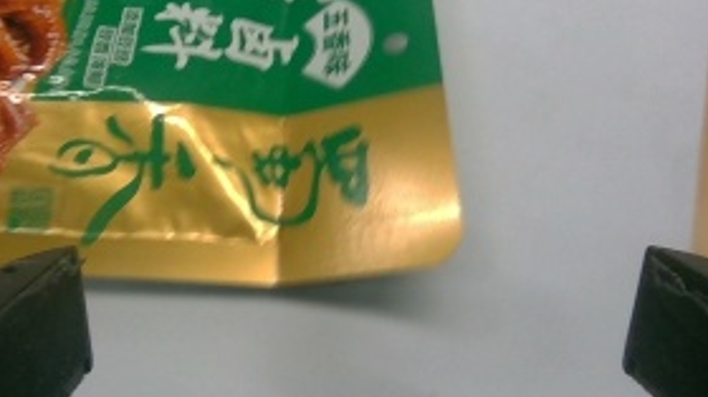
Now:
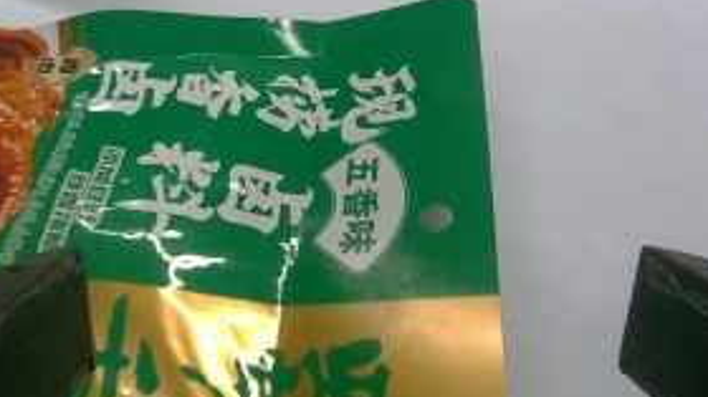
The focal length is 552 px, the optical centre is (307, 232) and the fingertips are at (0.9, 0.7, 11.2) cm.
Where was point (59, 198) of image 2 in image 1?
[94, 46]
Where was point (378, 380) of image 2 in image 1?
[360, 151]
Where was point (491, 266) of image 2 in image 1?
[437, 70]
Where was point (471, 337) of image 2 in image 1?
[424, 115]
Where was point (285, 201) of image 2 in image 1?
[276, 45]
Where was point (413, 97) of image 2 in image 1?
out of view
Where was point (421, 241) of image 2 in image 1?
[384, 61]
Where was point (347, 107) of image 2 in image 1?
out of view
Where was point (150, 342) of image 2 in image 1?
[185, 143]
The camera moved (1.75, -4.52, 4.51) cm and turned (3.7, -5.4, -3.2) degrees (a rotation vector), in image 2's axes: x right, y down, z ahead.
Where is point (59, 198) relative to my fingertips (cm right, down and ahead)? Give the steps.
Match in image 1: (94, 46)
Lens distortion: small
Without the rotation = (94, 46) rotated by (-3.7, 5.4, 3.2) degrees = (164, 80)
Disparity in y = 80 − 198 = -118 px
Pixels from centre = 80 − 232 = -152 px
Depth = (focal length × move down − pixels from centre × move ahead) / disparity = (552 × (-4.52) − (-152) × 4.51) / (-118) = (-2495.04 − (-685.52)) / (-118) = -1809.52 / (-118) = 15.3 cm
Right of the camera = (x − centre x) × depth / focal length = (59 − 307) × 15.3 / 552 = -6.9 cm
Down from the camera = (y − centre y) × depth / focal length = (198 − 232) × 15.3 / 552 = -0.9 cm
From the fingertips = (right, down, depth) − fingertips = (-6.9, -0.9, 15.3) − (0.9, 0.7, 11.2) = (-7.8, -1.6, 4.1) cm
Between the fingers? no
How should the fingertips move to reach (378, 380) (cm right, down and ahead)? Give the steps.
Match in image 1: (360, 151)
Lens distortion: small
Without the rotation = (360, 151) rotated by (-3.7, 5.4, 3.2) degrees = (416, 191)
Disparity in y = 191 − 380 = -189 px
Pixels from centre = 191 − 232 = -41 px
Depth = (focal length × move down − pixels from centre × move ahead) / disparity = (552 × (-4.52) − (-41) × 4.51) / (-189) = (-2495.04 − (-184.91)) / (-189) = -2310.13 / (-189) = 12.2 cm
Right of the camera = (x − centre x) × depth / focal length = (378 − 307) × 12.2 / 552 = 1.6 cm
Down from the camera = (y − centre y) × depth / focal length = (380 − 232) × 12.2 / 552 = 3.3 cm
From the fingertips = (right, down, depth) − fingertips = (1.6, 3.3, 12.2) − (0.9, 0.7, 11.2) = (0.7, 2.6, 1.0) cm
Between the fingers? no
